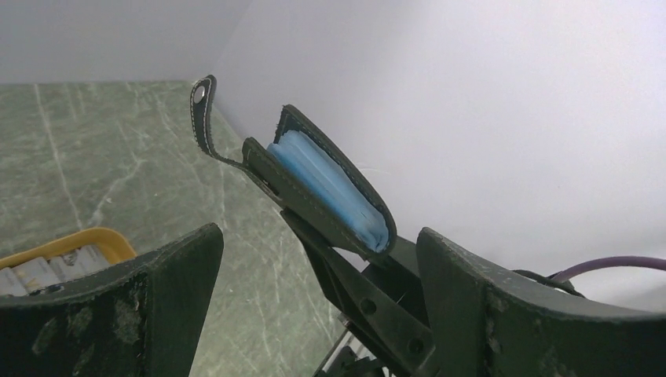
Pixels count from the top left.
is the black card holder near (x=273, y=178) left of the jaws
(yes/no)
yes
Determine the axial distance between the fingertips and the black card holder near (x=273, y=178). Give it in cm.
around 1.7 centimetres
